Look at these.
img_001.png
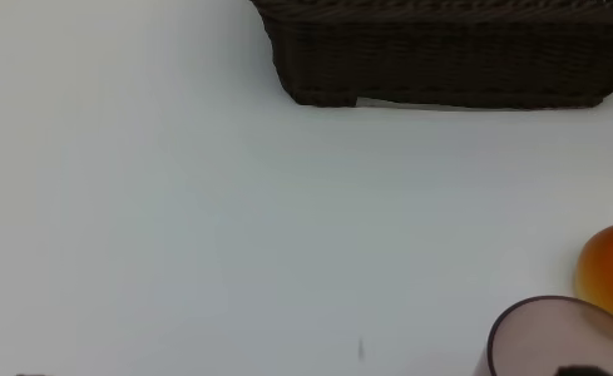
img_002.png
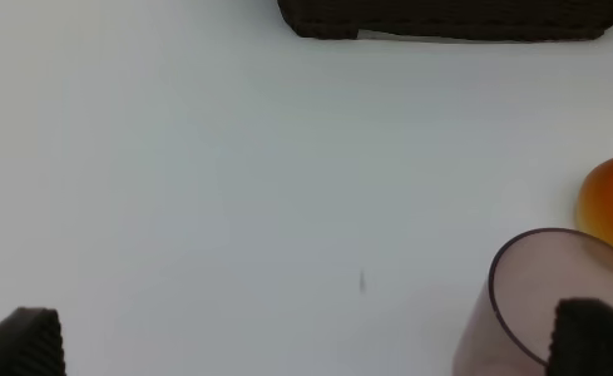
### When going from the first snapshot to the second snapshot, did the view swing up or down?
Down.

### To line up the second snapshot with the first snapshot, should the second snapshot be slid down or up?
Down.

